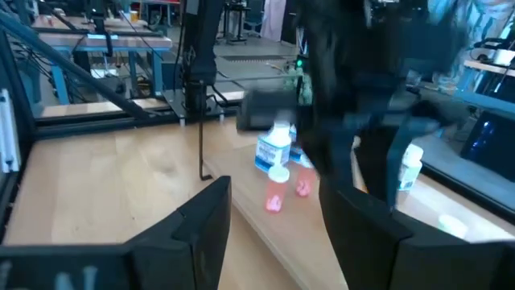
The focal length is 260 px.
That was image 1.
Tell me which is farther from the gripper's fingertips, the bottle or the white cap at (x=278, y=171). the bottle
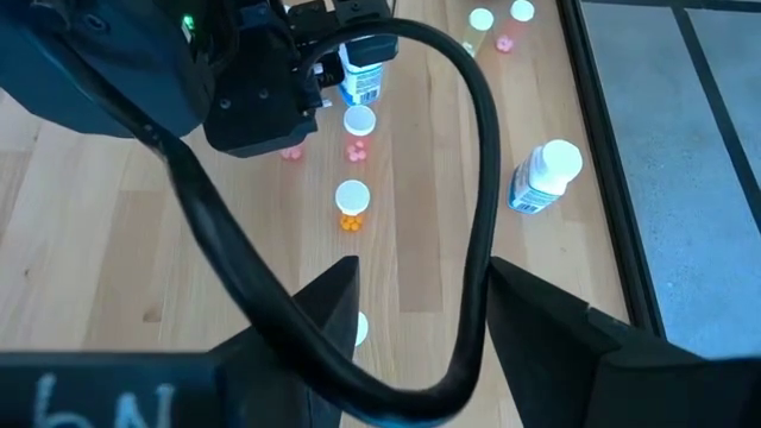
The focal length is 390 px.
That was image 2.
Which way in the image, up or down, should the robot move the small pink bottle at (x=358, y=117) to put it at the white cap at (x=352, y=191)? down
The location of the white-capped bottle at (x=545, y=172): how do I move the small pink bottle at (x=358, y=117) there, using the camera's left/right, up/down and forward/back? right 6.8 inches; down 1.7 inches; forward 1.3 inches
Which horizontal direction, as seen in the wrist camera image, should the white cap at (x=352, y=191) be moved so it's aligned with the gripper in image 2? right
